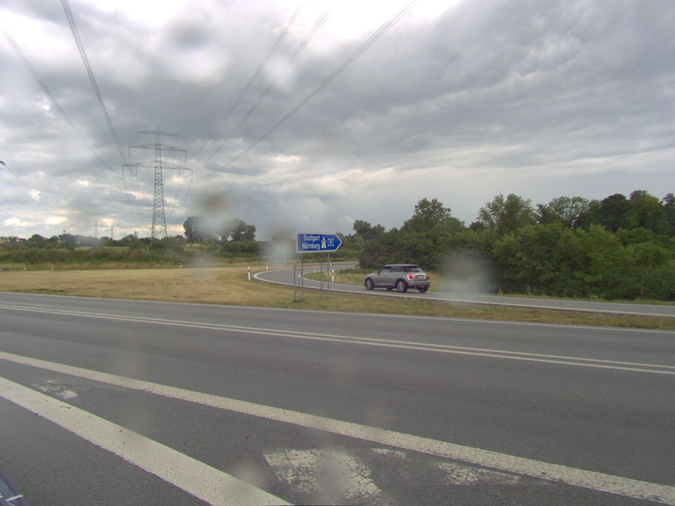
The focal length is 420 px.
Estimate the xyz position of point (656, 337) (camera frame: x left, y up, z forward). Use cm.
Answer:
(-593, -152, 820)

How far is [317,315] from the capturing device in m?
11.6

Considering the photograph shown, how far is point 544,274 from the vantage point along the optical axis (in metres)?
34.6

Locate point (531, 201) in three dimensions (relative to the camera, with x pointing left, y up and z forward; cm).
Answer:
(-3365, 867, 7520)

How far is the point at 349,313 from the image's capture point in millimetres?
12180

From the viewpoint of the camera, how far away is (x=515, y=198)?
75870 millimetres

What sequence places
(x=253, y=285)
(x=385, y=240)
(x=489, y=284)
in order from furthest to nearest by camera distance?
(x=385, y=240) > (x=489, y=284) > (x=253, y=285)

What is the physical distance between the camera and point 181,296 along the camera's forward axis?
2033cm

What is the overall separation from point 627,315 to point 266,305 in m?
10.9

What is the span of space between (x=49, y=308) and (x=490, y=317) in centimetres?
1393

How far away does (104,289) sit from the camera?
25552 mm

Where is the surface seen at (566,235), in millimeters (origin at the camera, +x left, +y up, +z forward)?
(-18429, 1404, 35071)

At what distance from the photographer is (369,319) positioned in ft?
35.2

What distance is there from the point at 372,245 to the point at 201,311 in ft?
203

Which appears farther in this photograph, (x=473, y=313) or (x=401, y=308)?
(x=401, y=308)

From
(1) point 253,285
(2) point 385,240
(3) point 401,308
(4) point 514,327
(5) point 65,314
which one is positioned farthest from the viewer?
(2) point 385,240

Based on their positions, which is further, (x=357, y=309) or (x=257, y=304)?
(x=257, y=304)

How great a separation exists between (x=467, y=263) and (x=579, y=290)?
11.4 m

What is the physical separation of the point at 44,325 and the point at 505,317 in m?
11.5

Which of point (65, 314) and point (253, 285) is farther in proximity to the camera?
point (253, 285)

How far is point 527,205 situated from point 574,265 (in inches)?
1714

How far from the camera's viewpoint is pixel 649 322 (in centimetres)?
985

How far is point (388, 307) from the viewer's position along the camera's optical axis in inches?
574
